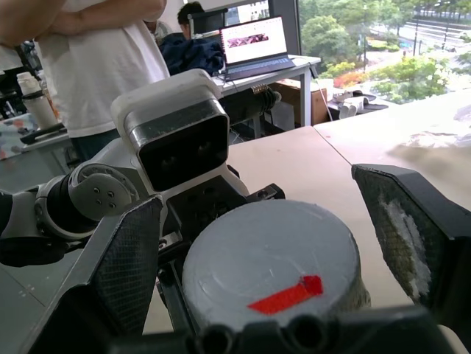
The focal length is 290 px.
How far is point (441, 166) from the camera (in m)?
0.45
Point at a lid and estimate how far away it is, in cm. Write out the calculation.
Pixel: (268, 257)
Opposite edges: (182, 283), (356, 245)
Size in pixels = √((356 − 182)² + (283 − 245)²) = 178 px
True size ≈ 4.9 cm
Distance = focal length × true size / size in pixels = 290 × 4.9 / 178 = 8.0 cm
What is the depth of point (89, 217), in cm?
24.2
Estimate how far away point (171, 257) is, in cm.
14.0
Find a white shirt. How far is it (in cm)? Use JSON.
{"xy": [96, 51], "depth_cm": 86.4}
